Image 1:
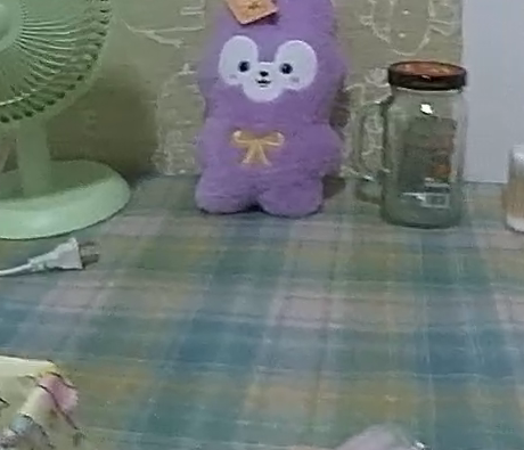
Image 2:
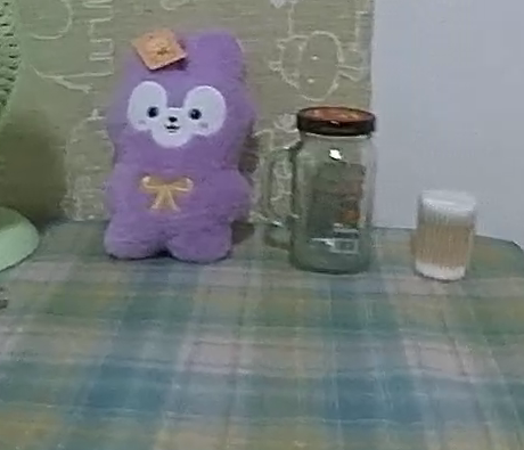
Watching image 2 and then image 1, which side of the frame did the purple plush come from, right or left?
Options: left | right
left
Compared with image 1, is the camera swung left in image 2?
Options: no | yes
no
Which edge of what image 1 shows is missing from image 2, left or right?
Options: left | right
left
